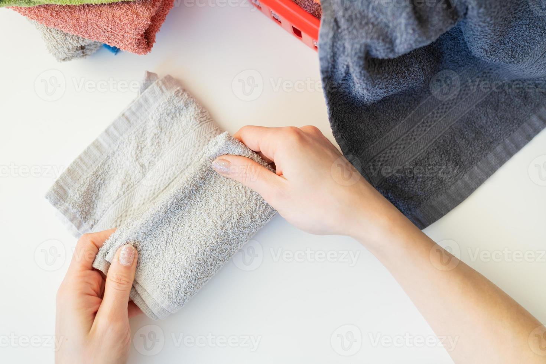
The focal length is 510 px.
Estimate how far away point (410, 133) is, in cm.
46.6
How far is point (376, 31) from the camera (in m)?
0.334
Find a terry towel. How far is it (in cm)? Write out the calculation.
Pixel: (161, 195)
Endpoints: (146, 75), (188, 298)
Size in the image = sqrt((188 - 146)**2 + (298 - 75)**2) = 227 px
Physical size ~ 20.0 cm
Depth = focal length * physical size / size in the image = 510 * 20.0 / 227 = 44.9 cm
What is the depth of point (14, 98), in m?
0.511
